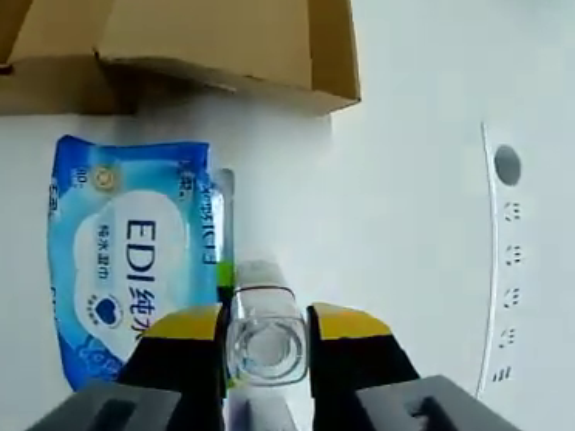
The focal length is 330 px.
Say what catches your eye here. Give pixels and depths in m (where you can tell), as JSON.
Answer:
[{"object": "big white oval table", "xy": [467, 47], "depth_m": 0.270}, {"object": "wipes pack", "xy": [138, 255], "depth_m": 0.174}, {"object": "clear bottle", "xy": [266, 332]}]

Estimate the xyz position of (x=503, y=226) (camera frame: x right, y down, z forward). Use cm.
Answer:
(20.3, 1.8, 25.9)

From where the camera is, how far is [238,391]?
0.706 feet

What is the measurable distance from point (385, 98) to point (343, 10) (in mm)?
81

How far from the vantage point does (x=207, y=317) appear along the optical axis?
0.339 feet

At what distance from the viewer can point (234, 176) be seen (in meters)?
0.225

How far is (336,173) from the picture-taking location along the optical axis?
0.237m

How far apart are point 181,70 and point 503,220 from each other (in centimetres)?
29.4

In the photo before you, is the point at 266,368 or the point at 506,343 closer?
the point at 266,368

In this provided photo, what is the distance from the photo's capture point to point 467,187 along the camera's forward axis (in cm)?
25.5

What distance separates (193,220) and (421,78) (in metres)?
0.226

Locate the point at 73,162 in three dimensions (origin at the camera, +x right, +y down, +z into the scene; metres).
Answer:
(-0.132, -0.028, 0.168)

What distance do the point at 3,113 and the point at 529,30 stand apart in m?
0.607

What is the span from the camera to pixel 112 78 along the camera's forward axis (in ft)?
0.516

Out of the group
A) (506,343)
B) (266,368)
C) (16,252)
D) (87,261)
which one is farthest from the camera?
(506,343)

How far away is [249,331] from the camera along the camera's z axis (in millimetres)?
104

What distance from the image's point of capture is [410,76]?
25.4 cm

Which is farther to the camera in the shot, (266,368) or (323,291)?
(323,291)
